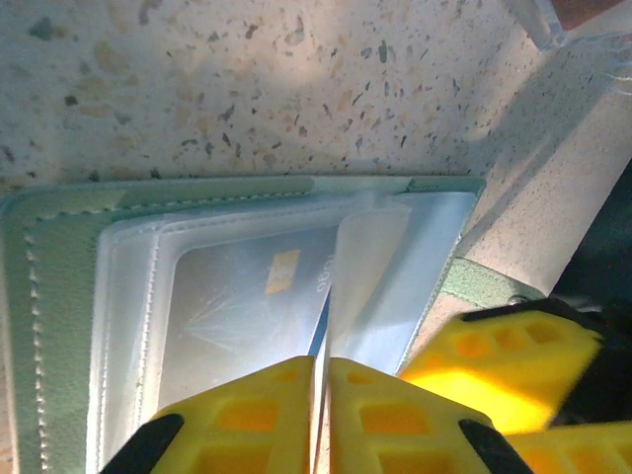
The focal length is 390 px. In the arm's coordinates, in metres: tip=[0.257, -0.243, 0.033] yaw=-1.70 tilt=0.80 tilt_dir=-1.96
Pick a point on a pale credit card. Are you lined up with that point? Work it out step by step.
Pale credit card: pixel (237, 306)
Where the gripper would land if it went straight down: (280, 340)
Gap right in the picture ≈ -0.010 m
Gap up in the picture ≈ 0.021 m
Picture right, in the arm's axes = (cos(yaw), sin(yaw)) = (cos(-1.70), sin(-1.70)) = (-0.129, -0.992)
Picture up, in the arm's axes = (-sin(yaw), cos(yaw)) = (0.992, -0.129)
Move = gap right · picture right + gap up · picture up = -0.010 · (-0.129, -0.992) + 0.021 · (0.992, -0.129) = (0.022, 0.007) m
New position = tip + move = (0.257, -0.243) + (0.022, 0.007) = (0.279, -0.236) m
Length of the move = √(0.022² + 0.007²) = 0.023 m
Lined up (within 0.02 m)? 0.023 ≥ 0.02, so no
